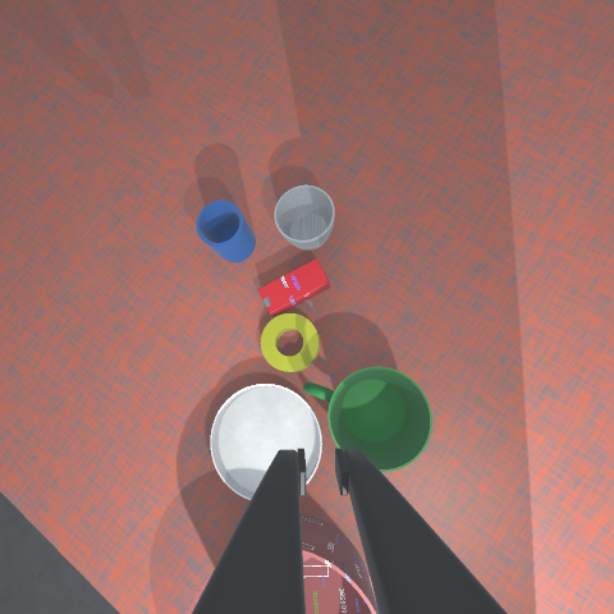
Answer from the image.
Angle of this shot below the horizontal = 78°
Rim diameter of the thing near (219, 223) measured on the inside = 0.046 m
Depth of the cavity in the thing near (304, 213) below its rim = 0.051 m
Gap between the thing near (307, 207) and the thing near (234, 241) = 0.033 m
